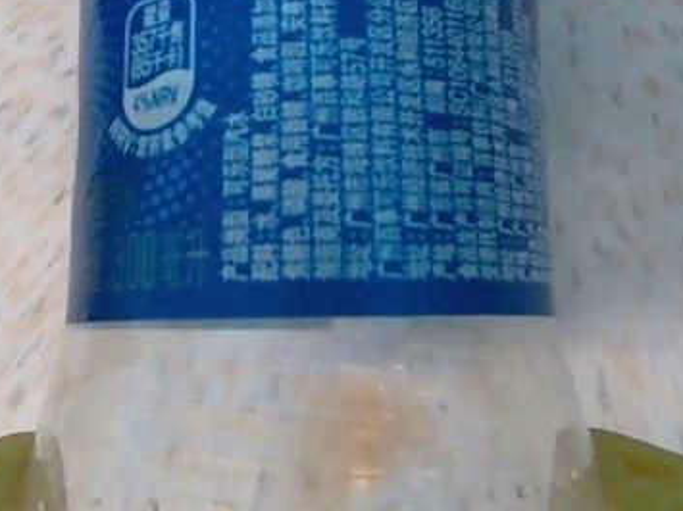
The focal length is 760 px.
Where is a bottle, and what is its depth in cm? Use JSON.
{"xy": [308, 406], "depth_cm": 6.5}
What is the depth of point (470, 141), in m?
0.07
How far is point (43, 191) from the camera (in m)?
0.17
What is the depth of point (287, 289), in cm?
6.7
